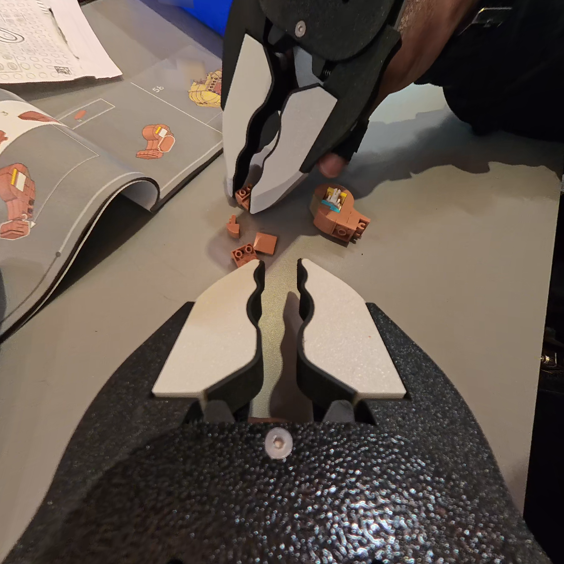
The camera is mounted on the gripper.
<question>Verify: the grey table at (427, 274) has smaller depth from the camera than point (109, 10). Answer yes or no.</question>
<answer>yes</answer>
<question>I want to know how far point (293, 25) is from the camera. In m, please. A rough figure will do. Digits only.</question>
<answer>0.12</answer>
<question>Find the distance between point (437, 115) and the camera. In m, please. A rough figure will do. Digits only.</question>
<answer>0.27</answer>
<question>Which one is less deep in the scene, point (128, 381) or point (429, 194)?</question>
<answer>point (128, 381)</answer>
